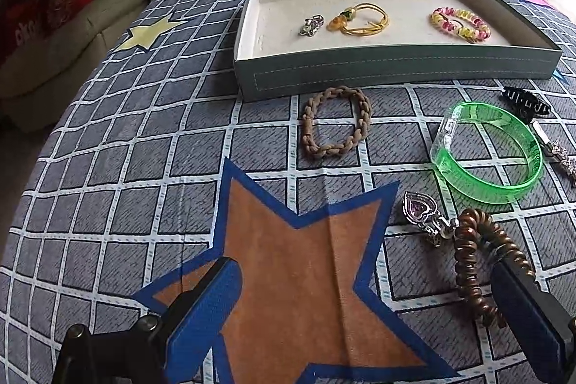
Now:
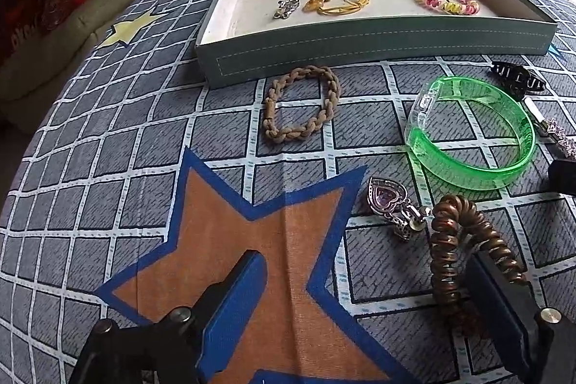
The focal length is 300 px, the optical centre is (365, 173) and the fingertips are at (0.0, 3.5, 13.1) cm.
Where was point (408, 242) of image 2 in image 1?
[439, 248]
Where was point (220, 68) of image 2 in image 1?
[256, 83]
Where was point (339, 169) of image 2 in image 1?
[375, 183]
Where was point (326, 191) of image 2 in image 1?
[365, 203]
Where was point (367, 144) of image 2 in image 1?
[398, 161]
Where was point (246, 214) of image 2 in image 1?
[292, 223]
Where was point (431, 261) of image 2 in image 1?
[456, 263]
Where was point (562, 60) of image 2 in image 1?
[565, 83]
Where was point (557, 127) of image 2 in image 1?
[560, 147]
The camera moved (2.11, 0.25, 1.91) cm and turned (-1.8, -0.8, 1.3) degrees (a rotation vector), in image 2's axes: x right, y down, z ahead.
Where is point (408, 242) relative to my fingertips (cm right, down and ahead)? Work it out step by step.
Same point in image 1: (439, 248)
Lens distortion: too large to triangulate
Estimated depth ≈ 12.7 cm
Right of the camera = (x − centre x) × depth / focal length = (408 − 365) × 12.7 / 300 = 1.8 cm
Down from the camera = (y − centre y) × depth / focal length = (242 − 173) × 12.7 / 300 = 2.9 cm
Offset = (right, down, depth) − fingertips = (1.8, 2.9, 12.7) − (0.0, 3.5, 13.1) = (1.8, -0.6, -0.4) cm
Would closing now pinch that exact spot? yes
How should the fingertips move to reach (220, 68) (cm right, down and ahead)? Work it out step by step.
Same point in image 1: (256, 83)
Lens distortion: too large to triangulate
Estimated depth ≈ 17.2 cm
Right of the camera ≈ -9.6 cm
Down from the camera ≈ -6.9 cm
Offset = (right, down, depth) − fingertips = (-9.6, -6.9, 17.2) − (0.0, 3.5, 13.1) = (-9.6, -10.4, 4.1) cm
Would closing now pinch that exact spot? no
